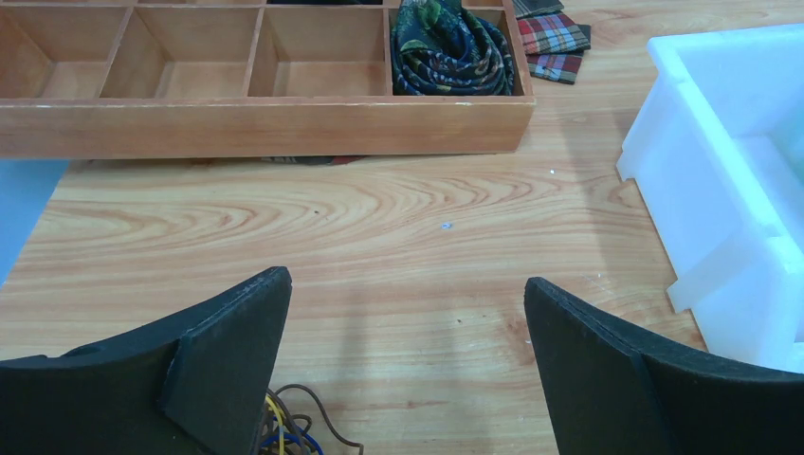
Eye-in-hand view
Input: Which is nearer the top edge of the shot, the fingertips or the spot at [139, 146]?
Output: the spot at [139, 146]
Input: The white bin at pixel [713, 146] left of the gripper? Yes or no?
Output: no
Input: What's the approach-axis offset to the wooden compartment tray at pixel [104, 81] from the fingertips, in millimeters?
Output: 137 mm
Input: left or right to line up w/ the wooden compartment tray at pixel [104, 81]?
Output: left
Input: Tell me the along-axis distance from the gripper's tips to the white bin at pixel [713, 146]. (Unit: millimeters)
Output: 65 mm
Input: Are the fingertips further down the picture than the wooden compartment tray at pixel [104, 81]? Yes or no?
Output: yes
